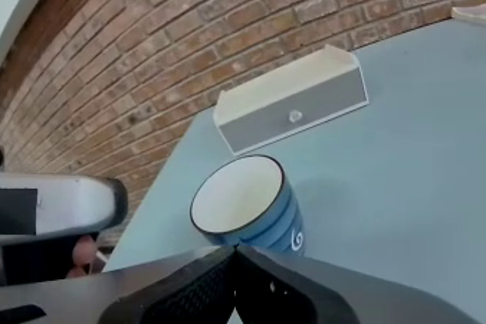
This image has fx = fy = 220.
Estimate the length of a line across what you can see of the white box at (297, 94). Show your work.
Real span ~ 23.3 cm
Endpoints: (218, 127), (359, 70)
Span in the image = sqrt((359 - 218)**2 + (127 - 70)**2) = 152 px
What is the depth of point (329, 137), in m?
0.297
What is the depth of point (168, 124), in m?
0.775
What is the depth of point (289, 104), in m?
0.320
